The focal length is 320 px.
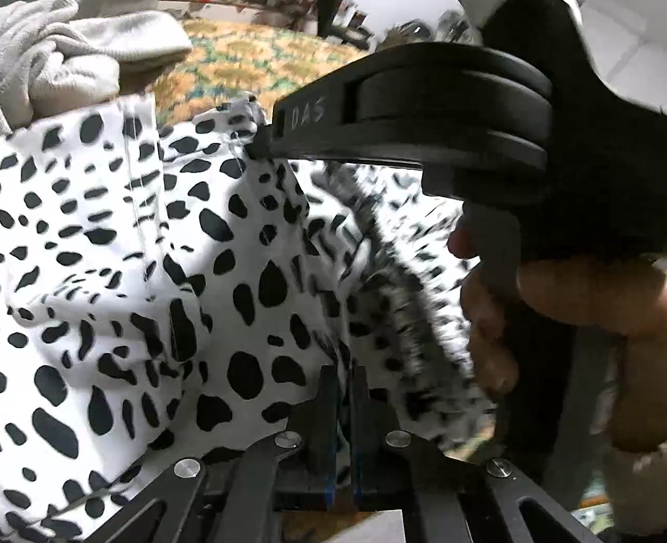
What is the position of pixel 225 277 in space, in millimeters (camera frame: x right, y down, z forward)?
(-43, 2, 122)

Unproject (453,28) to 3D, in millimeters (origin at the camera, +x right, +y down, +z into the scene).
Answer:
(1119, -2365, 2275)

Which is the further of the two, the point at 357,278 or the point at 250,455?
the point at 357,278

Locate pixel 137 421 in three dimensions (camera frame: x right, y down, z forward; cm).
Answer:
(-6.6, 4.9, 8.4)

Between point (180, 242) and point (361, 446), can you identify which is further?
point (180, 242)

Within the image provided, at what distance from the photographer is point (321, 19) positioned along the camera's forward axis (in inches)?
60.39

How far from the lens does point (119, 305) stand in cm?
9.8

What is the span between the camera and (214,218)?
0.133m

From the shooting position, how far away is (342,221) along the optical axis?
0.151 metres

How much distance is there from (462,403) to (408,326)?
4.4 cm

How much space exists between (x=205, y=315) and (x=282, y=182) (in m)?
0.075

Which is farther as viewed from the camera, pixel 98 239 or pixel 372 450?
pixel 98 239

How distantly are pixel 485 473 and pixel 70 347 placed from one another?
0.130m

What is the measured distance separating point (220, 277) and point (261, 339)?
29 mm

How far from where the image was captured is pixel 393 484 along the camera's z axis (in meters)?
0.059

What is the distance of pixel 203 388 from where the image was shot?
103mm

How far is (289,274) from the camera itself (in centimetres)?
13.2

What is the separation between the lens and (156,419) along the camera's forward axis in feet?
0.288

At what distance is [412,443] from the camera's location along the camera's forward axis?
0.231ft

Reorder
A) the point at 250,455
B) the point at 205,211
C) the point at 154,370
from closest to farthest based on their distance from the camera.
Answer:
the point at 250,455 < the point at 154,370 < the point at 205,211

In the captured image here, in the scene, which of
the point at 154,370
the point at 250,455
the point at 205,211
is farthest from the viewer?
the point at 205,211

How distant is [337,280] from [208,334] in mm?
58

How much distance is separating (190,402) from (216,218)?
7.7cm
